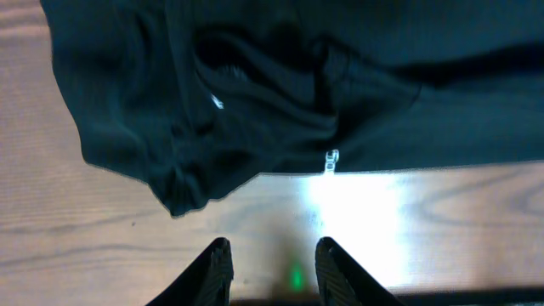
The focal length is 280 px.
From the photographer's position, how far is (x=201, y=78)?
187 mm

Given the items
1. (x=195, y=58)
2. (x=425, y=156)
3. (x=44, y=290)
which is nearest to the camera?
(x=195, y=58)

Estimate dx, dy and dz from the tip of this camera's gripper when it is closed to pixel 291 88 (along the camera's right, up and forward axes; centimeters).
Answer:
(1.3, 7.7, 9.3)

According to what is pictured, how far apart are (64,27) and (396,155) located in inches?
10.81

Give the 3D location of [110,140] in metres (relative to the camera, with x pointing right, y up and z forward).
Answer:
(-0.136, 0.010, 0.228)

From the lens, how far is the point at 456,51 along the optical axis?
0.633 feet

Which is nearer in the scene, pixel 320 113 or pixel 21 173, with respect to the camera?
pixel 320 113

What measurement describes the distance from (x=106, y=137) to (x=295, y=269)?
10.26 inches

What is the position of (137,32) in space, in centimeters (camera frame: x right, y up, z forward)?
(-9.1, 8.0, 18.2)

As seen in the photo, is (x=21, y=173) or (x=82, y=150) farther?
(x=21, y=173)

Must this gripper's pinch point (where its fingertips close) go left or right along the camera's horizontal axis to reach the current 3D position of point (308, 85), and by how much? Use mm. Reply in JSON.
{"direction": "right", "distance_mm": 25}

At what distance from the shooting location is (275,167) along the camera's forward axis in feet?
0.77

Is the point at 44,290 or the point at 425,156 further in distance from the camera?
the point at 44,290

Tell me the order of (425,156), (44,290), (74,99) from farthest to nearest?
(44,290) > (425,156) > (74,99)

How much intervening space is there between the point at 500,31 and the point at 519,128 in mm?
89

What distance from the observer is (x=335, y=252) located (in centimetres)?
8.1

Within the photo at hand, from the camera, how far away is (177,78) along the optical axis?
196mm

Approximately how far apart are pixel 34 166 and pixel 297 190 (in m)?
0.26

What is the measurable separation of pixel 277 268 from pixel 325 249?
29.0 centimetres

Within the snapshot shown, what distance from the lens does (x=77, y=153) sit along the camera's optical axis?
0.26 m

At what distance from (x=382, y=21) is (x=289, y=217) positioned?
0.20 meters

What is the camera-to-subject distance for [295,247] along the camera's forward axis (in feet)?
1.07

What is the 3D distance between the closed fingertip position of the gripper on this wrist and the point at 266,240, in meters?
0.23

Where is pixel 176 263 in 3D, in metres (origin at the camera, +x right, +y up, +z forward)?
(-0.125, -0.143, 0.354)

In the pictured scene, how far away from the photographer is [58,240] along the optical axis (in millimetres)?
338

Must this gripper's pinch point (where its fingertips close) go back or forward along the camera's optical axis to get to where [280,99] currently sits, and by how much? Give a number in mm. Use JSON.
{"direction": "forward", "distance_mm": 94}

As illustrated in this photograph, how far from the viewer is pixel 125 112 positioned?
0.656ft
